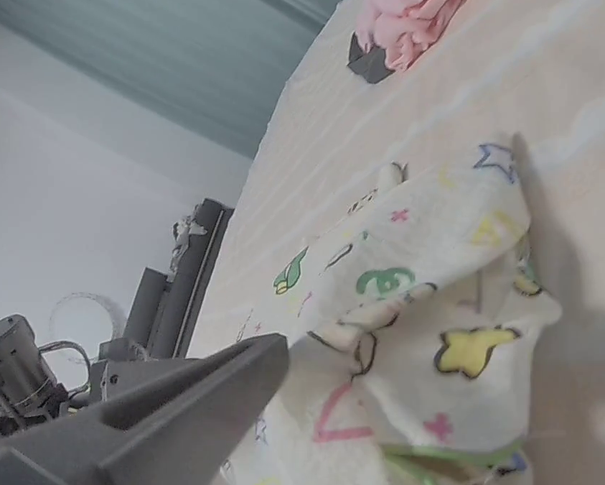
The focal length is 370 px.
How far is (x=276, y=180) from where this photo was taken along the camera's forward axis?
2.535 ft

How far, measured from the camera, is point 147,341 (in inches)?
104.82

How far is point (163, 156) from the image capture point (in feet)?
9.430

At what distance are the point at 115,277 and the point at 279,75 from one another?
1.948 m

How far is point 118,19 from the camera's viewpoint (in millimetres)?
2094

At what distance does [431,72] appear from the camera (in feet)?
0.860

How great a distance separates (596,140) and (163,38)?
100.05 inches

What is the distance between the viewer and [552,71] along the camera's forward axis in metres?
0.133

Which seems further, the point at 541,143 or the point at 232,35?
the point at 232,35

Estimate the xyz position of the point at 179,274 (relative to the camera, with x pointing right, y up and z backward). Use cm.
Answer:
(-87.4, -24.1, -279.5)

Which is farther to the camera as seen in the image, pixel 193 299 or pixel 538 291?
pixel 193 299

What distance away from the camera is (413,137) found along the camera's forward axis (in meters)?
0.253

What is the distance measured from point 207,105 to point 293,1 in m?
1.178

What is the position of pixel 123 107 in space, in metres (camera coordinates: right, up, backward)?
(-1.435, 0.947, -2.810)

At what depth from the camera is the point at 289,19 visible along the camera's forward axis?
5.667 ft

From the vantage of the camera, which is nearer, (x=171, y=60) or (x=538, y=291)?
(x=538, y=291)

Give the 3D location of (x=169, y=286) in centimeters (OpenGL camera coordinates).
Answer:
(-96.3, -32.7, -282.4)

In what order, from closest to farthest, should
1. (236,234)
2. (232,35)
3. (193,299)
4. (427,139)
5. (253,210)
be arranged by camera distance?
(427,139), (253,210), (236,234), (232,35), (193,299)

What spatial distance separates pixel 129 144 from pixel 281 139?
2.268 m

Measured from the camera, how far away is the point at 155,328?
2.707 metres

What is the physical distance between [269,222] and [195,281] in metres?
2.293

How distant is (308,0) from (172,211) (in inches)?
82.01

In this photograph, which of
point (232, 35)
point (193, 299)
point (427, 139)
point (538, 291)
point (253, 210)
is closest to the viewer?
point (538, 291)
